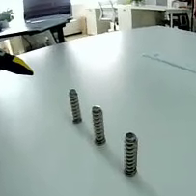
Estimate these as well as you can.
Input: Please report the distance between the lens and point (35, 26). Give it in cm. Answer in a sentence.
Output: The distance between the lens and point (35, 26) is 91.7 centimeters.
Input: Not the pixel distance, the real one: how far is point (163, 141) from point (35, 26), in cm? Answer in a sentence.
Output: Taking depth into account, point (163, 141) and point (35, 26) are 85.2 centimeters apart.
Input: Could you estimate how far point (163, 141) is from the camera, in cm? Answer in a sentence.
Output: Point (163, 141) is at a depth of 28.7 centimeters.
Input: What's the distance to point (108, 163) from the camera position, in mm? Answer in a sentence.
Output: Looking through the camera, point (108, 163) is about 258 millimeters away.
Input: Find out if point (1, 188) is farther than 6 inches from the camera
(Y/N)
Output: Y
